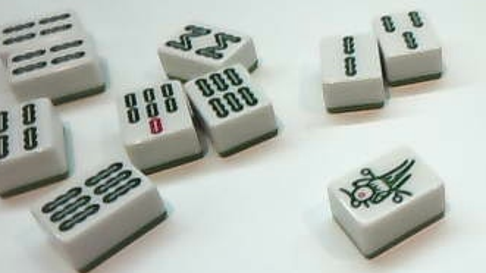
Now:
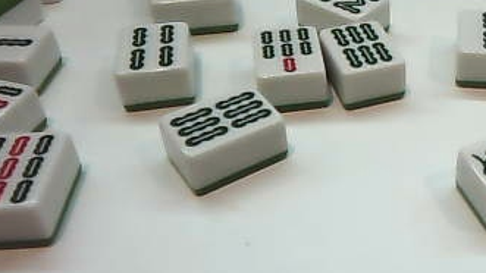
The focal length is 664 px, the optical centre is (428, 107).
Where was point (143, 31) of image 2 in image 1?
[4, 115]
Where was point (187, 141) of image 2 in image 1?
[60, 226]
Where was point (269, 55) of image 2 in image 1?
[134, 119]
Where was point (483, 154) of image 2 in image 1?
[350, 186]
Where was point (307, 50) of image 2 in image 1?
[172, 107]
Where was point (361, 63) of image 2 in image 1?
[228, 112]
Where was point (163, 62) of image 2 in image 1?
[28, 145]
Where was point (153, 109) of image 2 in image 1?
[28, 191]
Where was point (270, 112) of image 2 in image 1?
[140, 180]
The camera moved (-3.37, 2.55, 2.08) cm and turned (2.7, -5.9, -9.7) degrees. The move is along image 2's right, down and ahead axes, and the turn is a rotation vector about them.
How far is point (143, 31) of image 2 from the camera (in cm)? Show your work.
Same point in image 1: (4, 115)
Lens distortion: small
Without the rotation = (4, 115) rotated by (-2.7, 5.9, 9.7) degrees = (96, 83)
Shift in y = 83 - 31 = 52 px
Pixels from centre = 83 - 107 = -24 px
Depth = (focal length * move down - pixels from centre * move ahead) / shift = (664 * 2.55 - (-24) * 2.08) / 52 = (1693.2 - (-49.92)) / 52 = 1743.12 / 52 = 33.5 cm
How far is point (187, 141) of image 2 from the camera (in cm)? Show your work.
Same point in image 1: (60, 226)
Lens distortion: small
Without the rotation = (60, 226) rotated by (-2.7, 5.9, 9.7) degrees = (126, 196)
Shift in x = 126 - 187 = -61 px
Pixels from centre = 126 - 428 = -302 px
Depth = (focal length * move right - pixels from centre * move ahead) / shift = (664 * (-3.37) - (-302) * 2.08) / (-61) = (-2237.68 - (-628.16)) / (-61) = -1609.52 / (-61) = 26.4 cm
